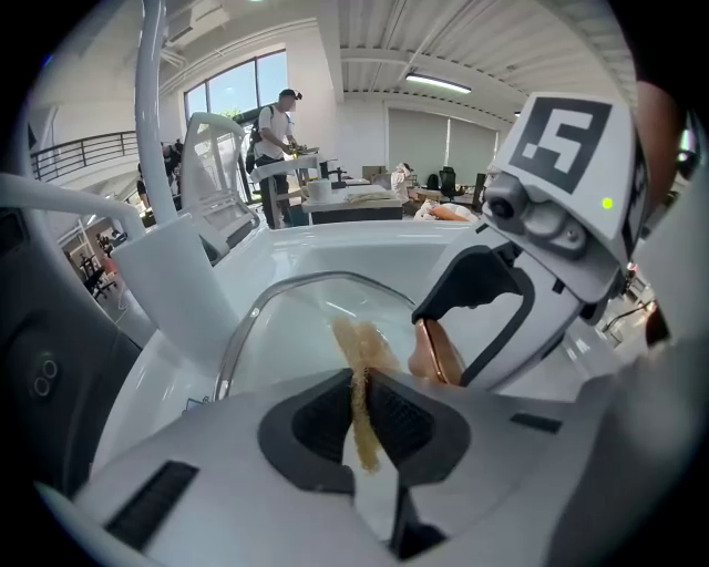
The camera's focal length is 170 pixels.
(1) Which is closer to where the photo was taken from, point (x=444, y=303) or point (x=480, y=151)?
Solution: point (x=444, y=303)
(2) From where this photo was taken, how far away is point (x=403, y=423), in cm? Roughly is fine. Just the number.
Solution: 6
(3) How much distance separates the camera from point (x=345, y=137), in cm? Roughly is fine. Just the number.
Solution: 323
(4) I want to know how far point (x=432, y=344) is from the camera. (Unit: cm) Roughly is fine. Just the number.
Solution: 12
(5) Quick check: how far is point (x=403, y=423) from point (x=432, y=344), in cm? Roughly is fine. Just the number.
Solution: 7
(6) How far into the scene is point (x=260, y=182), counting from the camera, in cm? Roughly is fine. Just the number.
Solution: 140
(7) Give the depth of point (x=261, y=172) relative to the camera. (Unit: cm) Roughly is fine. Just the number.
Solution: 125
